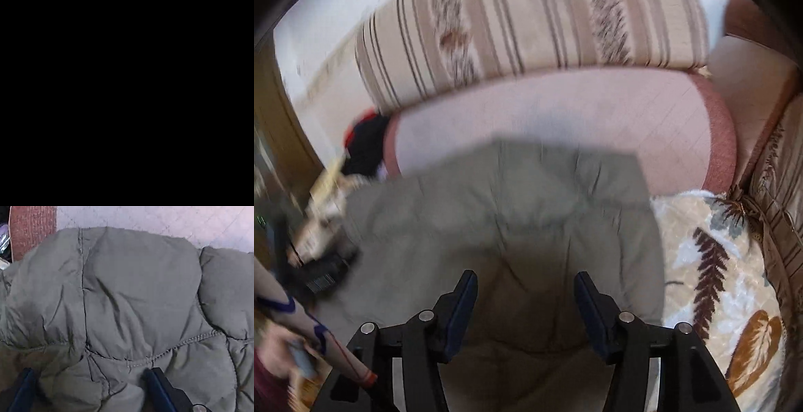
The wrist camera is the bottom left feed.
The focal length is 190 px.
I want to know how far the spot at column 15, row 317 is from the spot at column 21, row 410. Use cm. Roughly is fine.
6

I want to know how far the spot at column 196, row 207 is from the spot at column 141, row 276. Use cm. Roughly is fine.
25

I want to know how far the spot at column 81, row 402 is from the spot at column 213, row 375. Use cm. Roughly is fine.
8

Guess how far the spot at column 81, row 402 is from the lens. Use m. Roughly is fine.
0.09

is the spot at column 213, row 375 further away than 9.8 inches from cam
No

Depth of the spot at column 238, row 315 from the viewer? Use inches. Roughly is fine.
5

